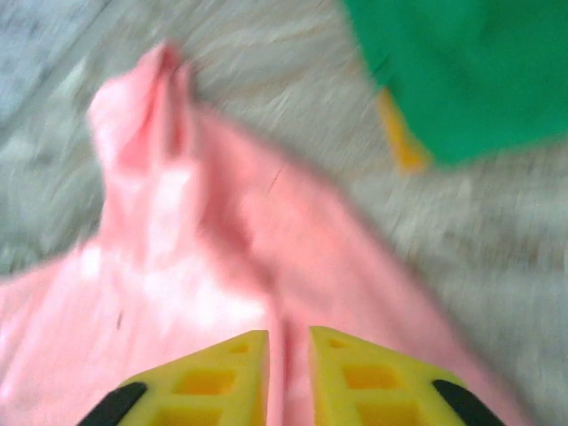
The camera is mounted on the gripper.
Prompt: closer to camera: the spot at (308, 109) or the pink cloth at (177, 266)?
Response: the spot at (308, 109)

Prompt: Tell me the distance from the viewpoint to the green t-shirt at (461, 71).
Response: 9.8 centimetres

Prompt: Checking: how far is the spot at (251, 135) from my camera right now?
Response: 19.1 centimetres

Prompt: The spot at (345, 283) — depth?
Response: 16.6 centimetres

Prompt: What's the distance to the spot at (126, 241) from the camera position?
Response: 23.2 centimetres

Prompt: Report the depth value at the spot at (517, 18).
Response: 8.7 centimetres

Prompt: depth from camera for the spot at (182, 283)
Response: 20.3 centimetres

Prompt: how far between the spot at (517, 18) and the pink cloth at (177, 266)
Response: 18.6 centimetres

